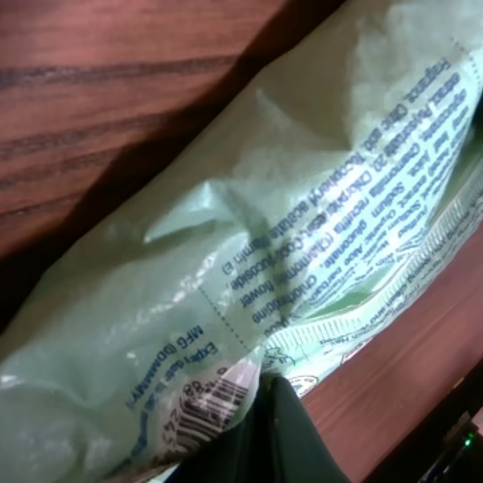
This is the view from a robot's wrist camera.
### Give the position of the packet in the camera frame (x right, y down, z forward), in centimeters.
0.0, 0.3, 6.2

### Give the barcode's coordinates in the camera frame, in centimeters, with axes x right, y down, z forward.
-0.7, 2.5, 6.5

